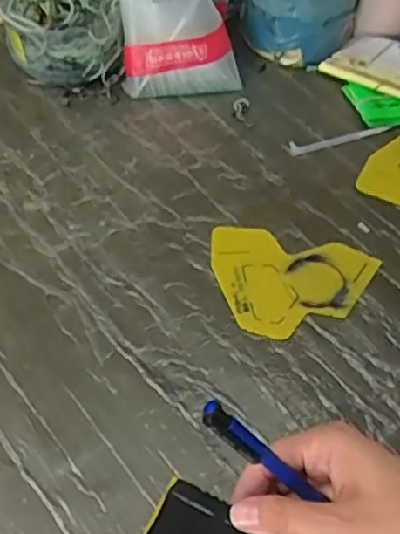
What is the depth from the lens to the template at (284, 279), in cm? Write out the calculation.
Edges: (210, 237), (380, 267)
Real size across the view ≈ 13.7 cm
Apparent size = √((380 - 210)² + (267 - 237)²) = 173 px
Focal length ≈ 650 px
Distance from the camera = focal length · real size / apparent size = 650 · 13.7 / 173 = 51.5 cm
